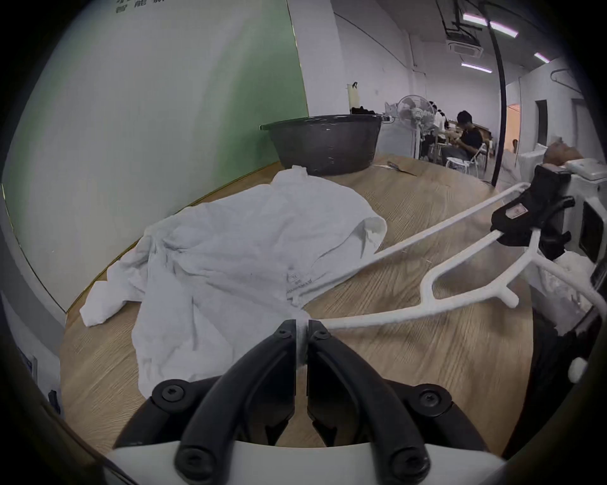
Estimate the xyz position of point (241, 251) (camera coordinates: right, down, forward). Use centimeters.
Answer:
(-7.9, 1.0, 22.1)

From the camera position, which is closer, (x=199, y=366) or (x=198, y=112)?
(x=199, y=366)

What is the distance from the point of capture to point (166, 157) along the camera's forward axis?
13.59 inches

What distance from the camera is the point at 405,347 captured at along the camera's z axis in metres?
0.122

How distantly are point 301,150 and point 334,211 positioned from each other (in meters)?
0.227

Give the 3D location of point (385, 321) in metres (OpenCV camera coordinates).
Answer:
(0.064, 0.061, 0.123)

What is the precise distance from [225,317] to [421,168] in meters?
0.621

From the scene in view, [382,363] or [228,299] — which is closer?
[382,363]

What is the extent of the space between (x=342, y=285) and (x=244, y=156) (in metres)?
0.537

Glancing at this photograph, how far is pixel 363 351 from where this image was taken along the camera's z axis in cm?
12.8

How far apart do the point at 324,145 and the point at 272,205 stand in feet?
0.679

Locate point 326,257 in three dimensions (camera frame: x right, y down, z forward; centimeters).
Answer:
(2.7, 1.6, 21.0)

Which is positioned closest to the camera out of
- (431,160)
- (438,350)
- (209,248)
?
(438,350)

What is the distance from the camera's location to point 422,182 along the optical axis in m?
0.371

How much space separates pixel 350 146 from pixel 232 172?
1.205 feet

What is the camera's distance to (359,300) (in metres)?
0.167

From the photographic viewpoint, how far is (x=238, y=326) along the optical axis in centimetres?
14.4

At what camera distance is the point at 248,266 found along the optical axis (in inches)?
7.98

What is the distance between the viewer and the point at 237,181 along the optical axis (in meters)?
0.532

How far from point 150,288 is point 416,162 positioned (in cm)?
74.8

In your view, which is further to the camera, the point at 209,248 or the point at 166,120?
the point at 166,120

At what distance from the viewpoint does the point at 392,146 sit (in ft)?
6.085

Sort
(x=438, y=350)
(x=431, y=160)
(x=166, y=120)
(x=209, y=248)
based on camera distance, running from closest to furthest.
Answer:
1. (x=438, y=350)
2. (x=209, y=248)
3. (x=166, y=120)
4. (x=431, y=160)
